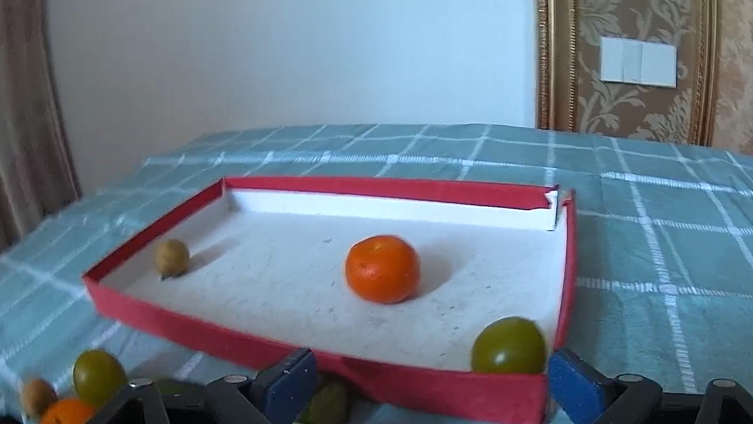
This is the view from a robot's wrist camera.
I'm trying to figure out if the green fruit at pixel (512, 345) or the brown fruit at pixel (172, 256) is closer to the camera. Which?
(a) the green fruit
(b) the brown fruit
a

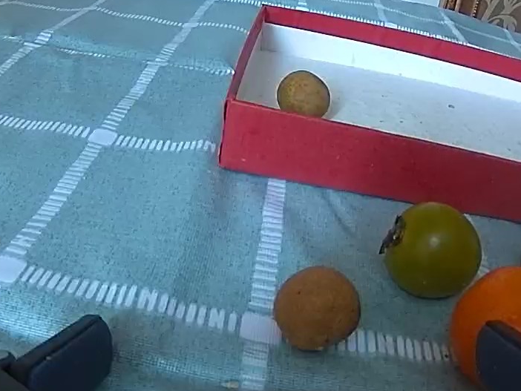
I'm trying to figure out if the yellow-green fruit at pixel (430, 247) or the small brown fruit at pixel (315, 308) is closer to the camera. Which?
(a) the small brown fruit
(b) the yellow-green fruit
a

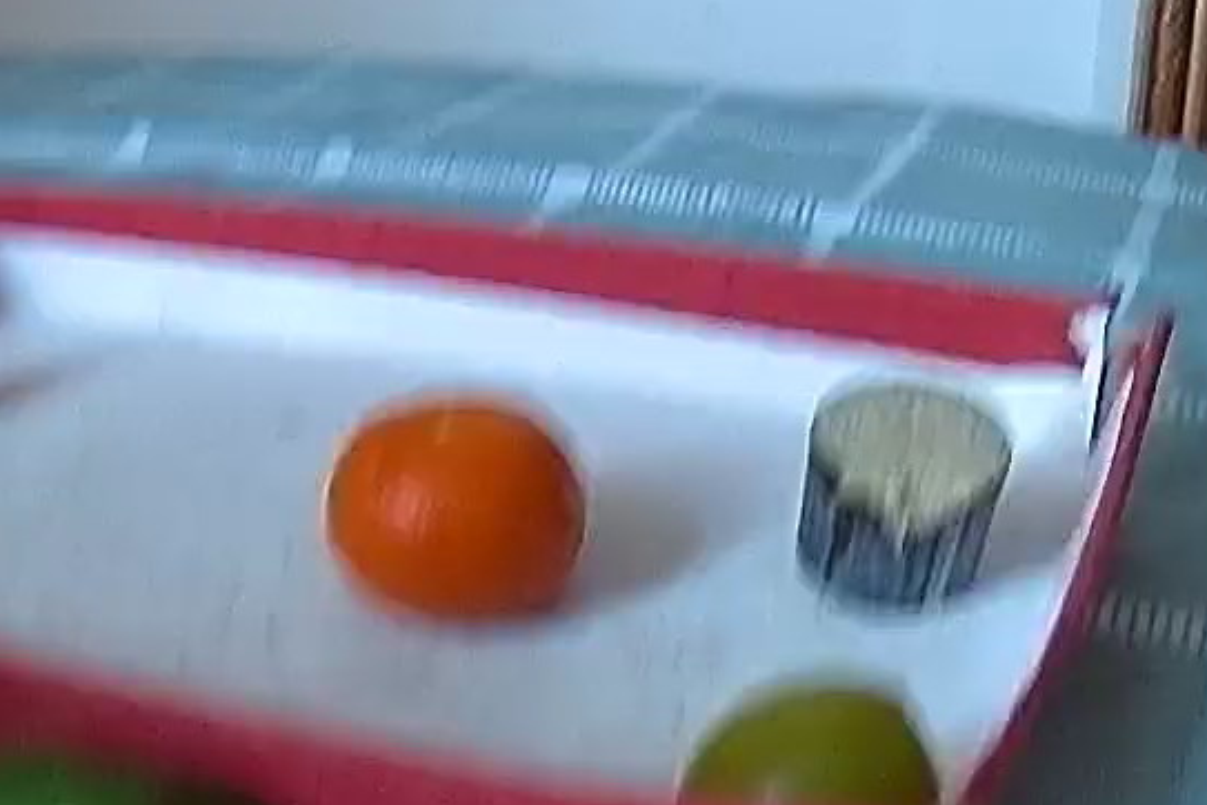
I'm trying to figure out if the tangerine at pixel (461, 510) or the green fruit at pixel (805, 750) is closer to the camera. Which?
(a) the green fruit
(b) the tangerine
a

